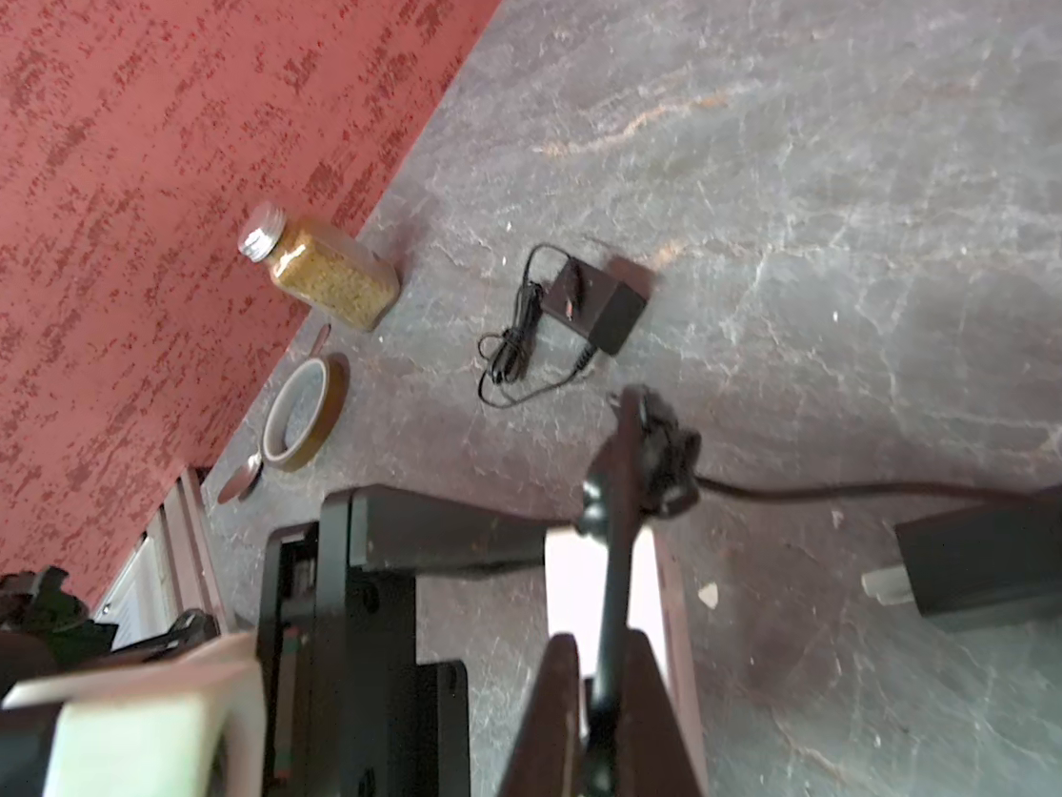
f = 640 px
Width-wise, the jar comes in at 2.3 inches.
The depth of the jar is 19.3 inches.
